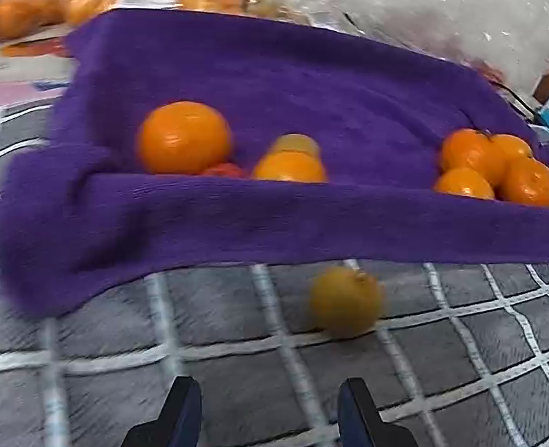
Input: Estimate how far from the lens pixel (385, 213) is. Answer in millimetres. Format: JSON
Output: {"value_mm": 171}
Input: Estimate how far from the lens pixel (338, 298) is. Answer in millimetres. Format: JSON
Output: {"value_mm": 147}
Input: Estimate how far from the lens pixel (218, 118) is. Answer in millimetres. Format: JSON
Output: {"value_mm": 185}
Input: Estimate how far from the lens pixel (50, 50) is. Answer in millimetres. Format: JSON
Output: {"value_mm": 275}
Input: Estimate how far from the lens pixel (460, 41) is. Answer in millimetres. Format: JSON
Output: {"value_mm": 368}
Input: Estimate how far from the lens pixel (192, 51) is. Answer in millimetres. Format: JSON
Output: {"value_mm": 280}
